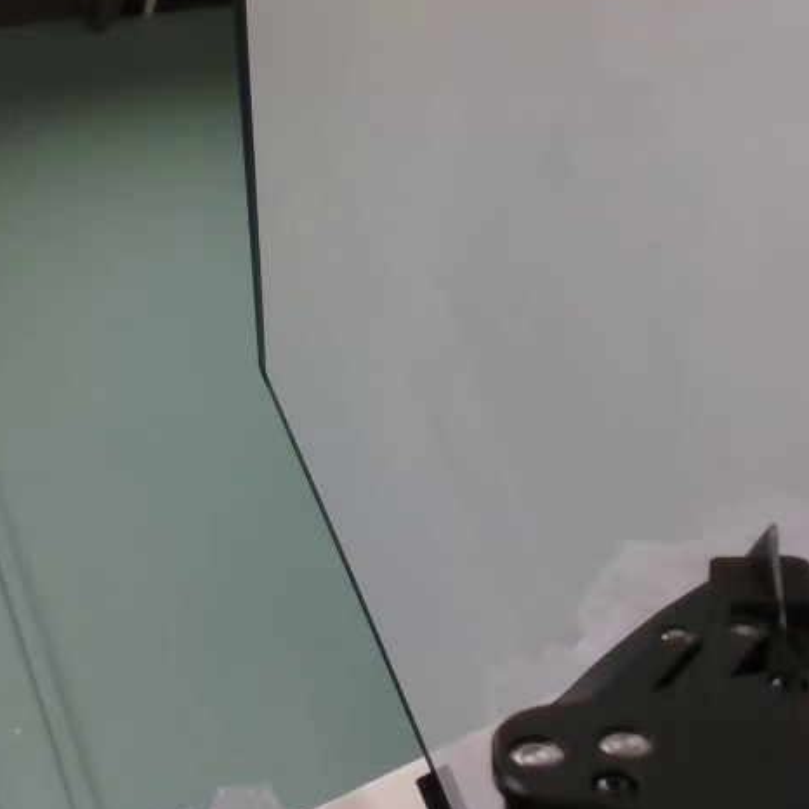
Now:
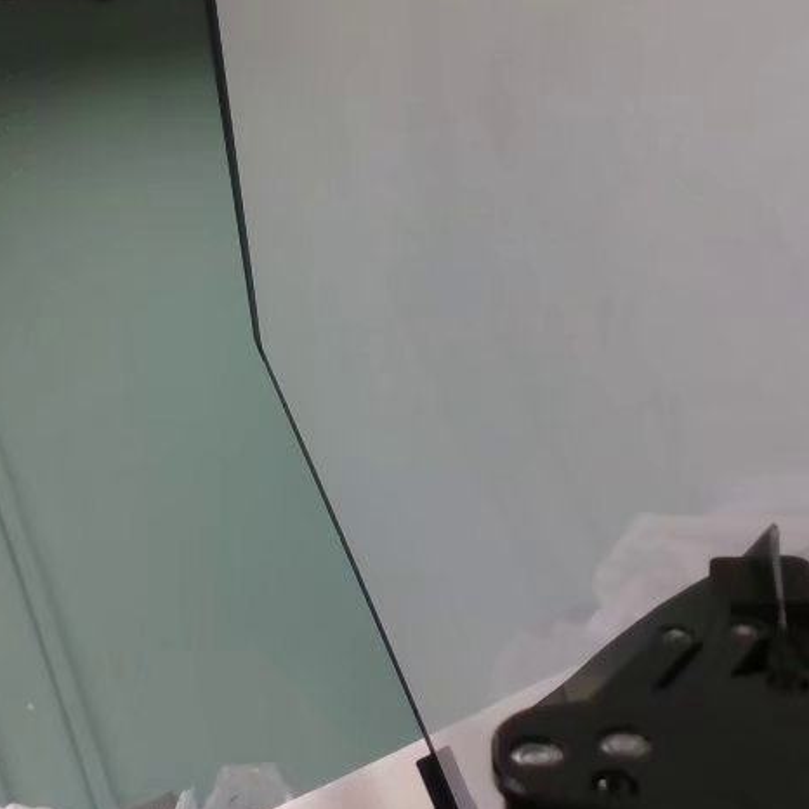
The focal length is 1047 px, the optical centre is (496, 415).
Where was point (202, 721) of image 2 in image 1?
[190, 747]
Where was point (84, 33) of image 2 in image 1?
[77, 69]
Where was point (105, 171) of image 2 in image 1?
[97, 203]
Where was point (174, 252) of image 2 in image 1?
[165, 283]
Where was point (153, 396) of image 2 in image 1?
[143, 424]
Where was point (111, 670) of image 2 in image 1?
[100, 697]
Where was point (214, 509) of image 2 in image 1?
[203, 536]
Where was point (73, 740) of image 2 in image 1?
[62, 766]
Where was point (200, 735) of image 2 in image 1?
[188, 761]
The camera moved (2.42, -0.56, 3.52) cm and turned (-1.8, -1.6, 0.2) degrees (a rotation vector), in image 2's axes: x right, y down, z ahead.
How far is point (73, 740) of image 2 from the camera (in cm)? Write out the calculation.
In image 1: (62, 766)
Lens distortion: small
With the camera's turn undone = (62, 766) rotated by (1.8, 1.6, -0.2) degrees = (101, 728)
Parallax in x = 101 - 73 = 28 px
Pixels from centre = 101 - 496 = -395 px
Depth = (focal length * move right - pixels from centre * move ahead) / parallax = (1047 * 2.42 - (-395) * 3.52) / 28 = (2533.74 - (-1390.4)) / 28 = 3924.14 / 28 = 140.1 cm
